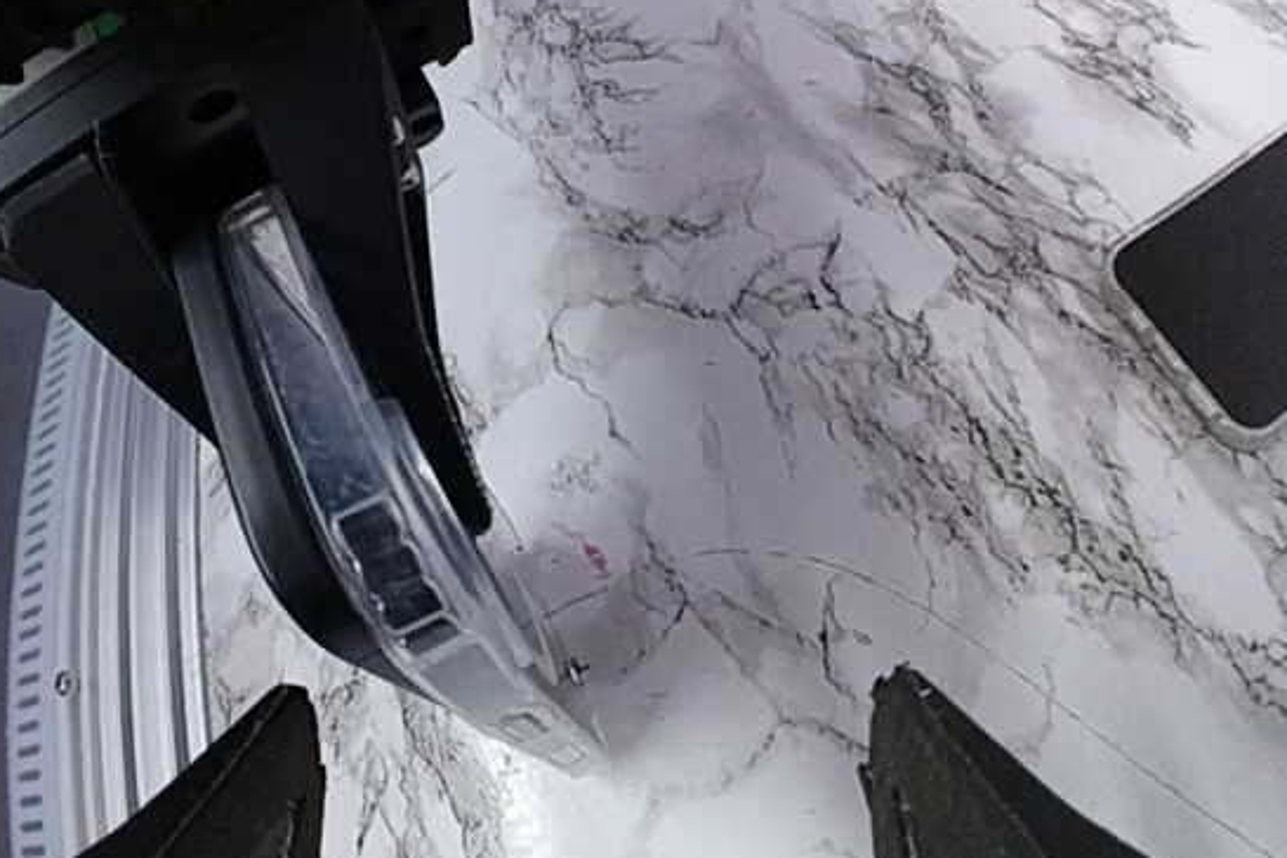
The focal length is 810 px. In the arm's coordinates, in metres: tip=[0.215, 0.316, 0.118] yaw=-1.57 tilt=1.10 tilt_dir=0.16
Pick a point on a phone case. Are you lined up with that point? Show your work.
Phone case: at (1229, 432)
Where the gripper would land if lowered vertically: (730, 775)
Error right in the picture ≈ 0.150 m
Error up in the picture ≈ 0.061 m
Picture right, in the arm's axes = (cos(yaw), sin(yaw)) = (cos(-1.57), sin(-1.57)) = (0.001, -1.000)
Picture up, in the arm's axes = (-sin(yaw), cos(yaw)) = (1.000, 0.001)
Move = error right × picture right + error up × picture up = 0.150 × (0.001, -1.000) + 0.061 × (1.000, 0.001) = (0.061, -0.150) m
New position = tip + move = (0.215, 0.316) + (0.061, -0.150) = (0.276, 0.166) m
Distance to move = √(0.061² + (-0.150)²) = 0.162 m
Lined up (within 0.02 m)? 0.162 ≥ 0.02, so no
